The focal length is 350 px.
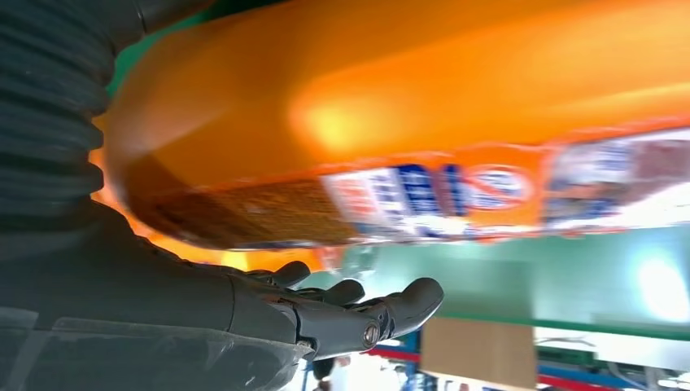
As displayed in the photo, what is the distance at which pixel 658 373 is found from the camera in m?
1.699

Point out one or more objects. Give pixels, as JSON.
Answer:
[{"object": "orange bottle", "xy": [424, 122]}]
